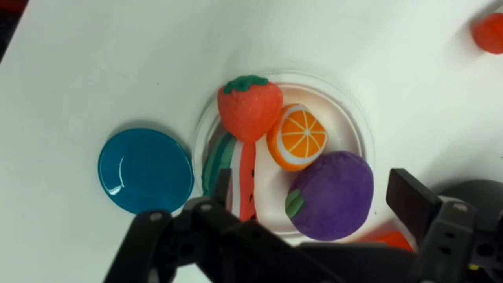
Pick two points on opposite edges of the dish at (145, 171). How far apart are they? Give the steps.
True span ≈ 9.7 cm
Opposite edges: (98, 173), (191, 168)
Apparent span = √((191 − 98)² + (173 − 168)²) = 93 px
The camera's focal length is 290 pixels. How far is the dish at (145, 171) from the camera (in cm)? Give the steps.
Distance = focal length × true span ÷ apparent span = 290 × 9.7 ÷ 93 = 30.2 cm
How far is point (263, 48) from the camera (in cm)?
27.1
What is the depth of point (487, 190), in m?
0.265
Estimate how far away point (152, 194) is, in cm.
31.0
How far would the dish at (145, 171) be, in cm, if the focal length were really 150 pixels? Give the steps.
Distance = focal length × true span ÷ apparent span = 150 × 9.7 ÷ 93 = 15.6 cm
